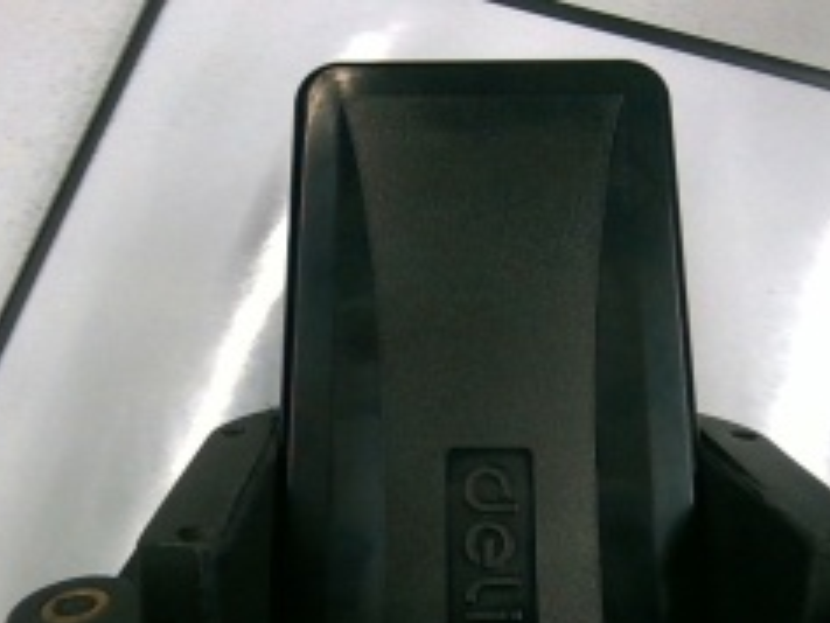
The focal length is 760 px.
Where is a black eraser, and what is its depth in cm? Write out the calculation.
Location: (485, 439)
Edges: (285, 451), (691, 451)
Size in the image = 691 - 285 = 406 px
Physical size: about 4.3 cm
Distance from the camera = focal length * physical size / size in the image = 760 * 4.3 / 406 = 8.0 cm
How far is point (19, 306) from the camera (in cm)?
12.8
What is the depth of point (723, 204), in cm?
12.7
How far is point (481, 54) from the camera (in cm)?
13.5
